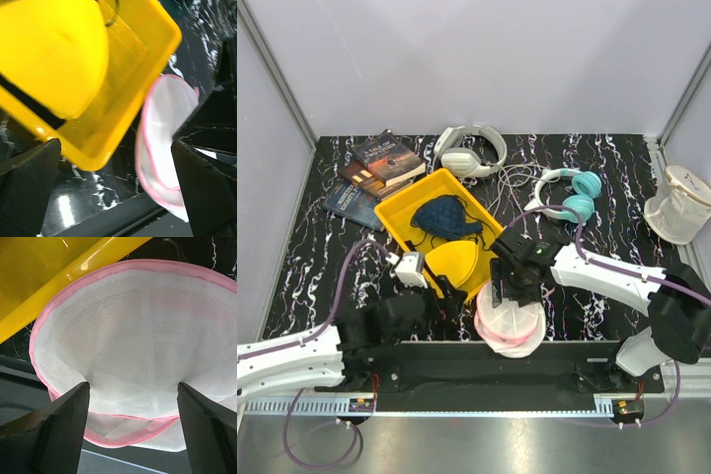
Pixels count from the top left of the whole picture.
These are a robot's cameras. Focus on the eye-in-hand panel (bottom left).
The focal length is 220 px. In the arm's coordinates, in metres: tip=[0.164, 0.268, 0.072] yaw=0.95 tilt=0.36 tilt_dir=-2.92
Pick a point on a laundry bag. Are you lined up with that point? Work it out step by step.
Laundry bag: at (149, 334)
Where the gripper would land: (132, 387)
Offset right in the image ≈ 0.011 m
Offset up in the image ≈ 0.042 m
Image right, in the arm's axes = (cos(yaw), sin(yaw)) = (cos(0.95), sin(0.95)) = (0.582, 0.813)
Image up, in the arm's axes = (-sin(yaw), cos(yaw)) = (-0.813, 0.582)
Move = offset right * image right + offset up * image up = 0.011 * (0.582, 0.813) + 0.042 * (-0.813, 0.582) = (-0.028, 0.033) m
Target = tip + move = (0.164, 0.268) + (-0.028, 0.033) = (0.136, 0.301) m
Distance to move = sqrt((-0.028)^2 + 0.033^2) = 0.043 m
Lined up (within 0.02 m)? 0.043 >= 0.02, so no
